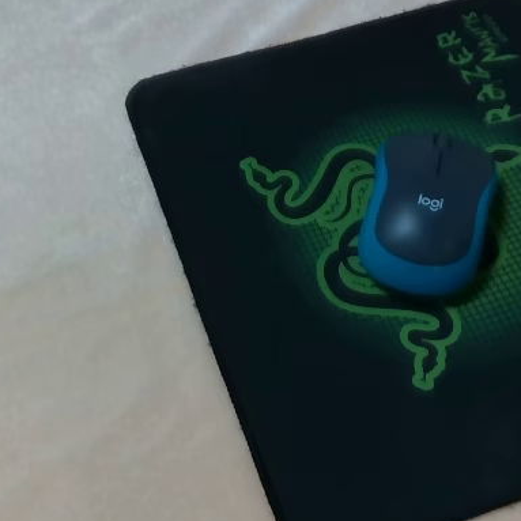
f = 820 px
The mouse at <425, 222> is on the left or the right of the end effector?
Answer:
right
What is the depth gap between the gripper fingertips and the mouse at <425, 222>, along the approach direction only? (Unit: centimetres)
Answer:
24.6
